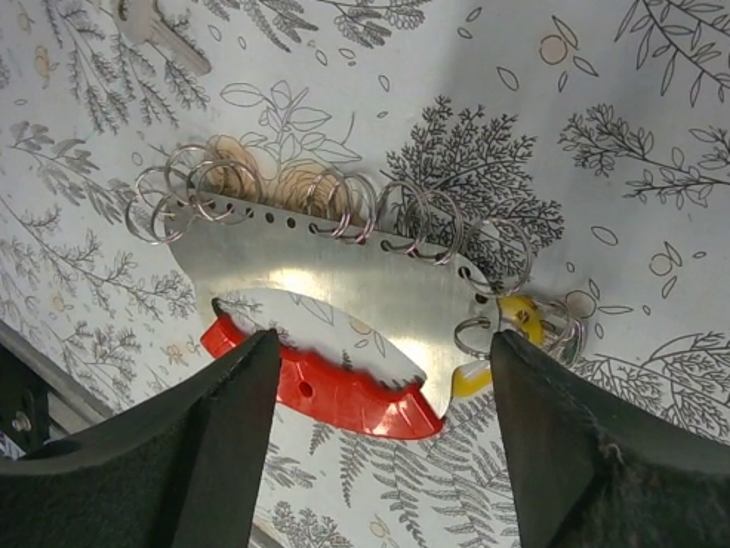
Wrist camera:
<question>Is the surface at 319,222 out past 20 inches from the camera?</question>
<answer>no</answer>
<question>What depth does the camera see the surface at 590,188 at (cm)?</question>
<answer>about 15.6 centimetres</answer>
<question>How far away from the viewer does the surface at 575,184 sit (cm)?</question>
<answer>about 15.8 centimetres</answer>
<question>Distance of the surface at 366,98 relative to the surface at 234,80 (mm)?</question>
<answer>about 57 millimetres</answer>
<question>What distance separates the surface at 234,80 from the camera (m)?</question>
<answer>about 0.212 metres</answer>
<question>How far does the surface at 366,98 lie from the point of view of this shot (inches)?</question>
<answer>about 7.3 inches</answer>
